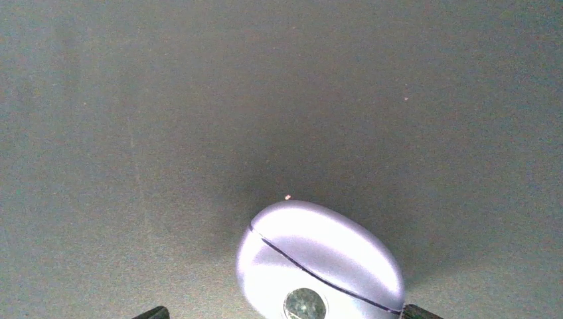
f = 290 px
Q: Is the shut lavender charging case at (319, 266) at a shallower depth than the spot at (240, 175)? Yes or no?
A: yes
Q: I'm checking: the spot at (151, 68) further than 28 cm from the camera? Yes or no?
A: no
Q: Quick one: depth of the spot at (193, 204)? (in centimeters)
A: around 13.6 cm
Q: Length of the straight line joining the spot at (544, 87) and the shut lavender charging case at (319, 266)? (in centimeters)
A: around 12.1 cm
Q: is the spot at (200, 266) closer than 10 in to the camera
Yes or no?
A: yes
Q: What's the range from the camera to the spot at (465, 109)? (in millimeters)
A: around 124 mm
